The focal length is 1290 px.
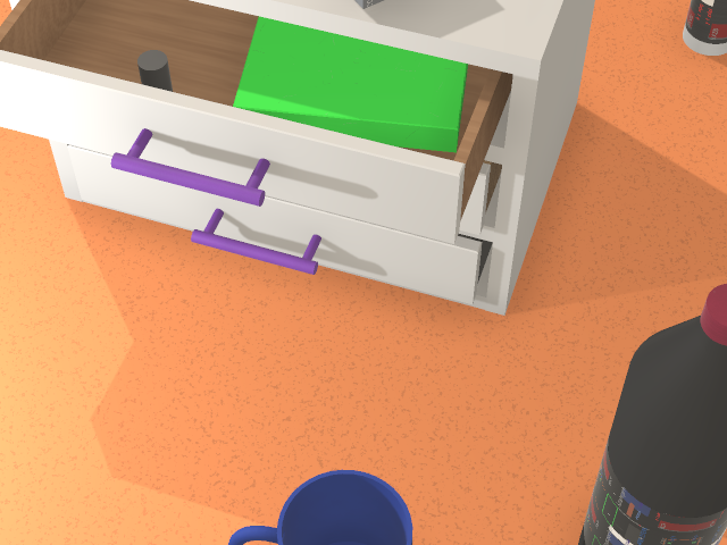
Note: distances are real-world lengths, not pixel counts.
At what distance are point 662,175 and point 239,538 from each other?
1.747 ft

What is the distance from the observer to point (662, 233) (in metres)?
1.115

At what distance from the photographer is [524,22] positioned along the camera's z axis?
0.862m

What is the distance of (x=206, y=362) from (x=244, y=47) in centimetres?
25.3

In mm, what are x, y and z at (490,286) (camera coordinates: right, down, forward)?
(102, 11, 1039)

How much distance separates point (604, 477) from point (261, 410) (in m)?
0.299

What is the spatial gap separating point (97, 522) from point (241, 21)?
1.292ft

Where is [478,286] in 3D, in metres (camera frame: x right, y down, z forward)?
(0.094, 0.012, 1.060)

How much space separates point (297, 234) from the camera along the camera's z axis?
3.451 feet

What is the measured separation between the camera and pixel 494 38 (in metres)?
0.853

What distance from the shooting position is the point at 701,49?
1247 mm

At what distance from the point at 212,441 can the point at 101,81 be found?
29.6cm

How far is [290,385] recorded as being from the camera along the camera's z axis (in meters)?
1.022

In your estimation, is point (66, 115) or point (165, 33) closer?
point (66, 115)

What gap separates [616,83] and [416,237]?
13.22 inches

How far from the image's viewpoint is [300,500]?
2.812ft

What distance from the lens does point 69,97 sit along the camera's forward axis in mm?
872

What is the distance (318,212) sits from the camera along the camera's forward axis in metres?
1.020

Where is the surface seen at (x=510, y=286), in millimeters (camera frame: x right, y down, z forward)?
(119, 11, 1045)
